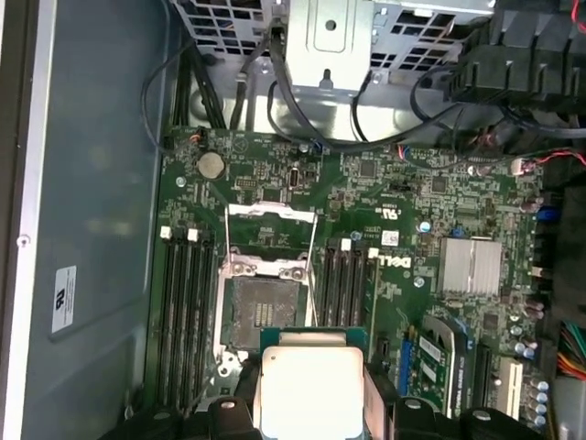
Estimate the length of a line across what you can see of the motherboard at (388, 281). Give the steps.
Actual size ≈ 30.3 cm
Opposite edges: (153, 267), (531, 291)
Apparent size = √((531 − 153)² + (291 − 267)²) = 379 px
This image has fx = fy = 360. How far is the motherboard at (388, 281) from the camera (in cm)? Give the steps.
Distance from the camera = focal length × actual size ÷ apparent size = 360 × 30.3 ÷ 379 = 28.8 cm
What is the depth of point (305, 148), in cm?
28.7
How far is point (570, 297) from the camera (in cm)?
25.0
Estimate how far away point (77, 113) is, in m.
0.169
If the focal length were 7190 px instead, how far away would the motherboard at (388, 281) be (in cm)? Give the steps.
Distance from the camera = focal length × actual size ÷ apparent size = 7190 × 30.3 ÷ 379 = 574.8 cm
